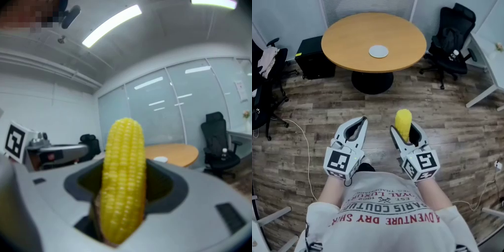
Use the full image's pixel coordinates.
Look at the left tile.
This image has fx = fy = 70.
<question>How far away from the viewer does the point at x=144, y=99 sit? Measure in m. Format: JSON</question>
<answer>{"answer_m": 1.62}</answer>
<question>Work out how far the point at x=159, y=130 is from the point at x=149, y=108. Measure in m. Format: JSON</question>
<answer>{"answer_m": 0.51}</answer>
<question>Is it the point at x=88, y=127 or the point at x=188, y=160 that's closer to the camera? Format: JSON</question>
<answer>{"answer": "point at x=188, y=160"}</answer>
<question>What's the distance from my viewpoint to the point at x=149, y=108? Measure in m. Format: JSON</question>
<answer>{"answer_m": 1.57}</answer>
<question>Farther one, the point at x=159, y=130 or the point at x=71, y=157? Format: JSON</question>
<answer>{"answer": "point at x=159, y=130"}</answer>
<question>What's the camera's distance to the point at x=156, y=127? Measure in m. Format: JSON</question>
<answer>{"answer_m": 1.51}</answer>
<question>I want to know how far the point at x=144, y=99 is from the point at x=88, y=127. Measure in m. Format: JSON</question>
<answer>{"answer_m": 1.77}</answer>
